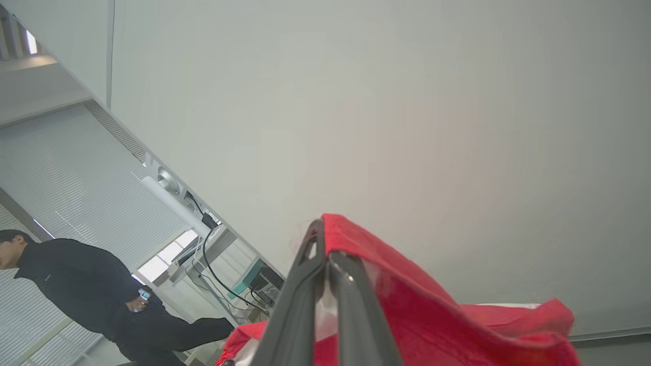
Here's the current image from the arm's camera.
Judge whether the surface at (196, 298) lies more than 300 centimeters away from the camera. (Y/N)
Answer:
N
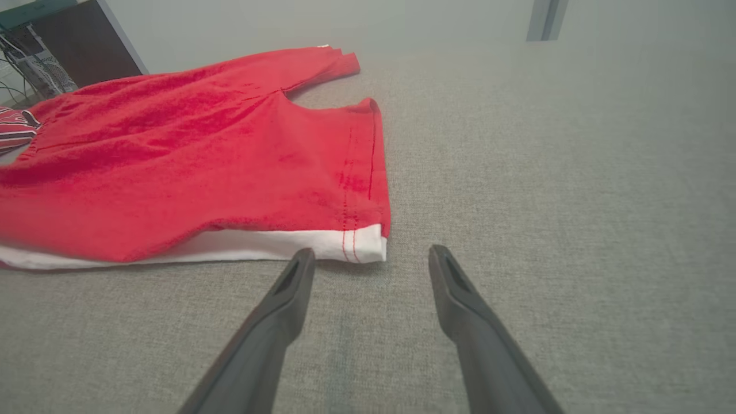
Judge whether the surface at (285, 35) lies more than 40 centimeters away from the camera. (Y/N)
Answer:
Y
